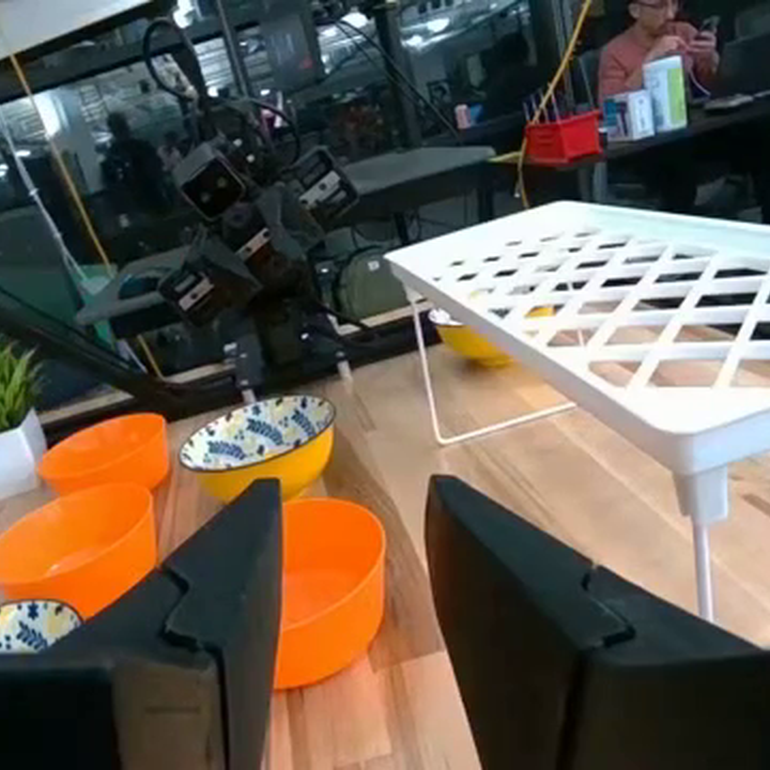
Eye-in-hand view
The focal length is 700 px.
the orange bowl at (332, 527) approach depth from the jaw tips: 0.263 meters
range to the cream blue-and-yellow patterned mini bowl at (18, 627) from gripper tips: 0.340 meters
